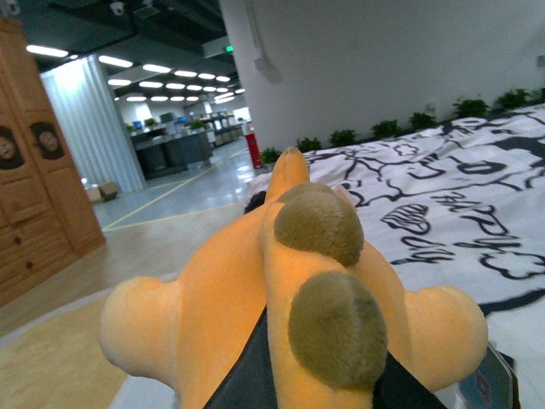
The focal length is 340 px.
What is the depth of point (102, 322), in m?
0.147
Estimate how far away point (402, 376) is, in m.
0.062
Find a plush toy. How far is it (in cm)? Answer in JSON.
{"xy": [286, 283], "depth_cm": 7.2}
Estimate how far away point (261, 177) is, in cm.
93.6
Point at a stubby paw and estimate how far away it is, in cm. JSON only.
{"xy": [337, 327], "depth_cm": 5.8}
